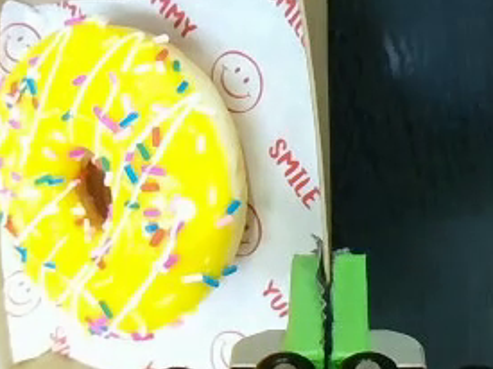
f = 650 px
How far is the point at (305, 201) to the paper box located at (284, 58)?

38 millimeters

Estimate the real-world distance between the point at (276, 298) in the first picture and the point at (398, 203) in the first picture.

66 millimeters

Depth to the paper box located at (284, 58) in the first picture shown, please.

166 millimeters

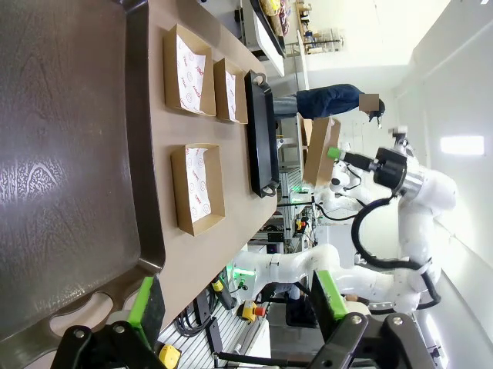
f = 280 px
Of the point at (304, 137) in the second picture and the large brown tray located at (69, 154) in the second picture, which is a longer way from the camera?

The point at (304, 137) in the second picture

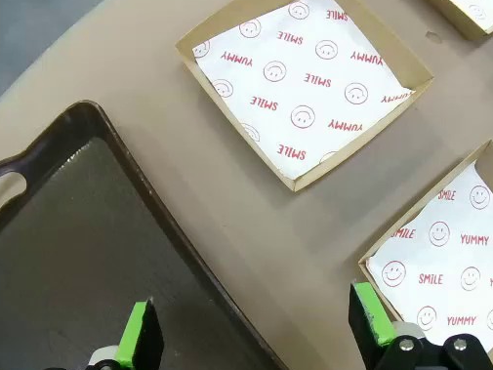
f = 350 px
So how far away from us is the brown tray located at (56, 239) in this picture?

261 millimeters

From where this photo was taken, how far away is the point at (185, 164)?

259 millimeters

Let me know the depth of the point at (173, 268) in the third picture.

243 millimeters

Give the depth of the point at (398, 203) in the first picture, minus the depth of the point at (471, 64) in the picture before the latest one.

-1779 millimeters

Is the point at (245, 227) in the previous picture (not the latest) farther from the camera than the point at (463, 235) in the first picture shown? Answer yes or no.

Yes

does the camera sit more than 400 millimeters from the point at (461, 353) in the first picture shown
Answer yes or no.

No

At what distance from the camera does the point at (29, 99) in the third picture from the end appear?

182 millimeters

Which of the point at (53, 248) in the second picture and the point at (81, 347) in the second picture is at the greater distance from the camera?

The point at (53, 248) in the second picture

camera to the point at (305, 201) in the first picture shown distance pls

172 millimeters

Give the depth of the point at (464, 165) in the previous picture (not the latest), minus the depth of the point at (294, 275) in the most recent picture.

2186 millimeters

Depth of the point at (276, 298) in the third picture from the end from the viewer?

183 millimeters

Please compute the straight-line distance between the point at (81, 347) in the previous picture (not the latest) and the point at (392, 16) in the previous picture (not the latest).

4613 millimeters

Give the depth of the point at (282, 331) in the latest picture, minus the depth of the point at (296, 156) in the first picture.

61 millimeters

